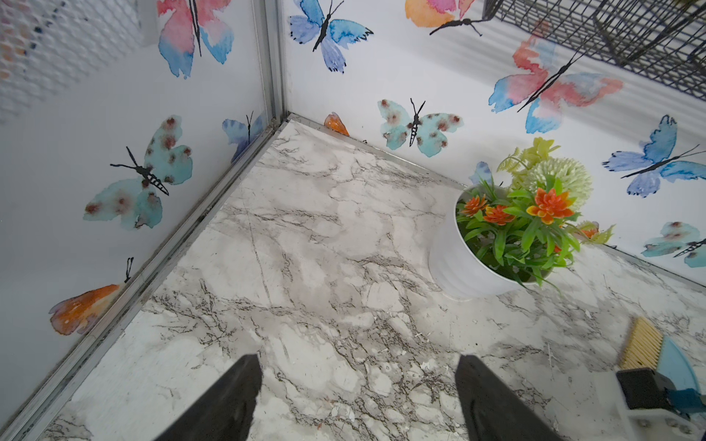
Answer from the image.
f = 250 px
How far is the potted plant near (515, 236) laterally from where the fingertips are? (Unit: millimeters) Tell me briefly.

Maybe 160 mm right.

Estimate how much forward motion is left before the fingertips come level with the potted plant near (515, 236). (Unit: millimeters) Tell me briefly.

Approximately 155 mm.

